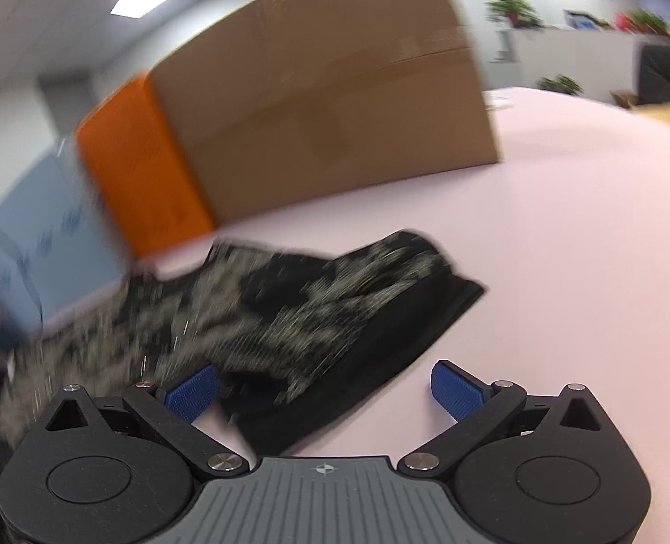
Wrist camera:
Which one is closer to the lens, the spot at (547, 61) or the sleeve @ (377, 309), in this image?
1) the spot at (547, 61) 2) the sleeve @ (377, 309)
2) the sleeve @ (377, 309)
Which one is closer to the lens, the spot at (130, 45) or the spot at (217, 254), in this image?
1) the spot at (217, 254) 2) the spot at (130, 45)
1) the spot at (217, 254)
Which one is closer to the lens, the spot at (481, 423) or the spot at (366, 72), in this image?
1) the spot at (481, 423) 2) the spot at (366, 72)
1) the spot at (481, 423)
